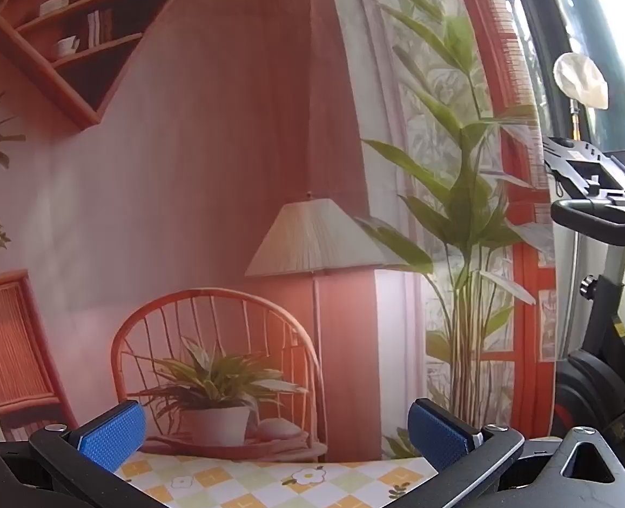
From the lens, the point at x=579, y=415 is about 73.2 centimeters away.
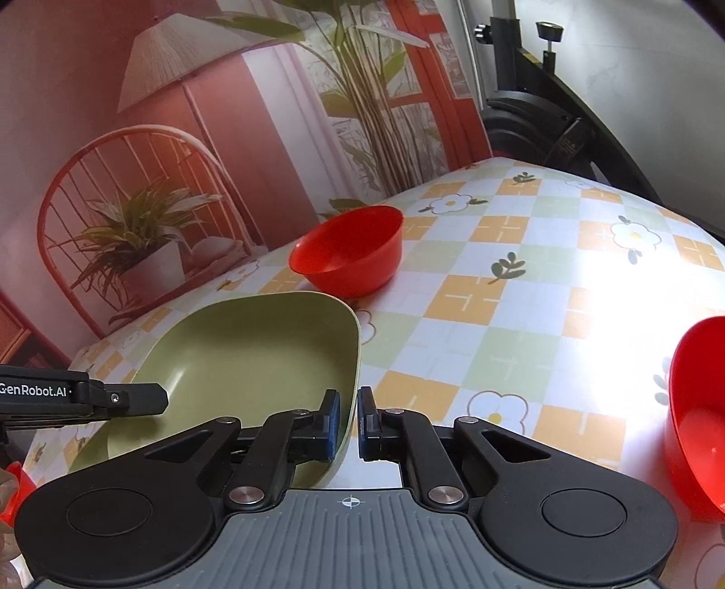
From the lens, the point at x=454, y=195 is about 41.6 centimeters away.
